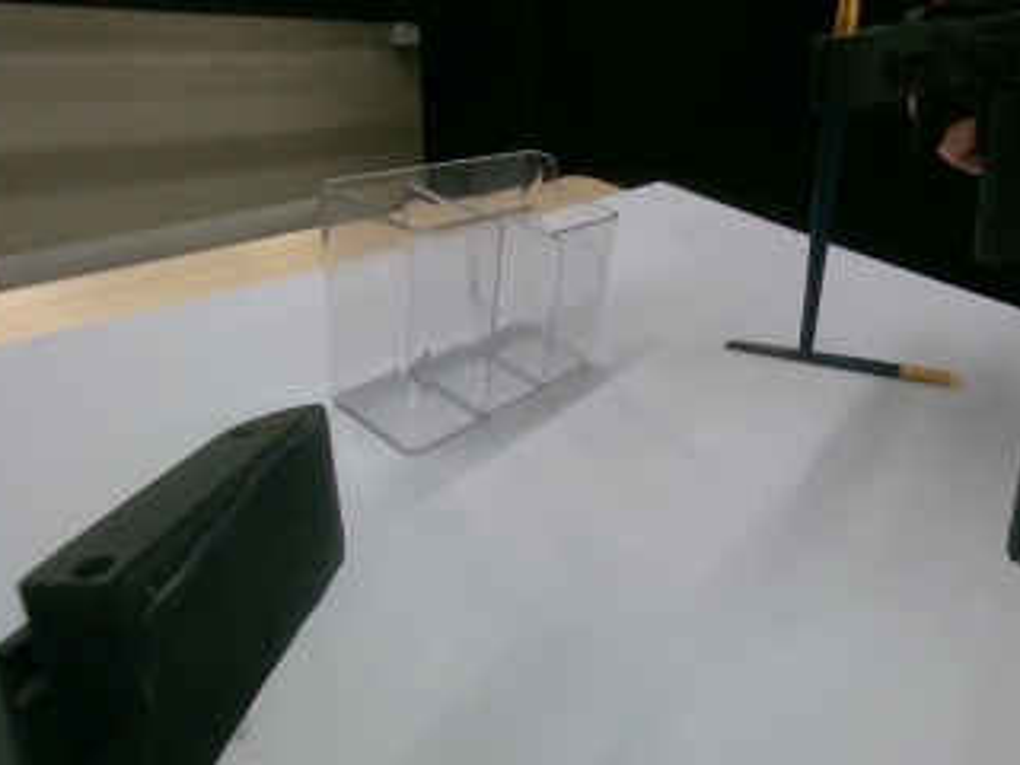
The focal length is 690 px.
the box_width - 5.1 inches
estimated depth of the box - 11.0 inches
